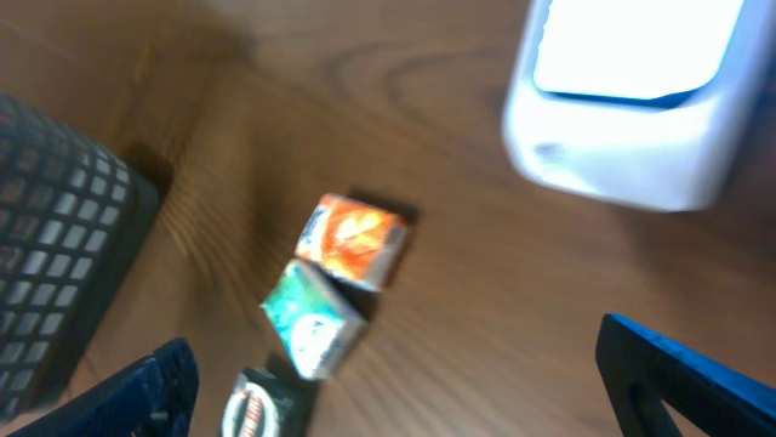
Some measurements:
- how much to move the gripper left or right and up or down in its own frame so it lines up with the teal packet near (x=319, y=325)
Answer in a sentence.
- To line the gripper up with the teal packet near (x=319, y=325) in its own frame, it should move 1.8 inches to the left and 4.2 inches down.
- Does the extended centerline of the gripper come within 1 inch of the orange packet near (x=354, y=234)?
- No.
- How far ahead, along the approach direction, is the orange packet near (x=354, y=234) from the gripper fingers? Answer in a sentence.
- It's 6.9 inches.
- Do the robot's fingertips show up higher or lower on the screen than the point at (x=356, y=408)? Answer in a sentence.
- The robot's fingertips are higher in the photo.
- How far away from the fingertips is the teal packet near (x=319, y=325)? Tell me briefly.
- 7.1 inches in a straight line.
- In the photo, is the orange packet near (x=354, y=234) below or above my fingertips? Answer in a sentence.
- The orange packet near (x=354, y=234) appears above the fingertips in the photo.
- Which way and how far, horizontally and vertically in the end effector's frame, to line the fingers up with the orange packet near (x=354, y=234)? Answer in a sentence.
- You'd move 0.9 inches to the left and 2.2 inches down.
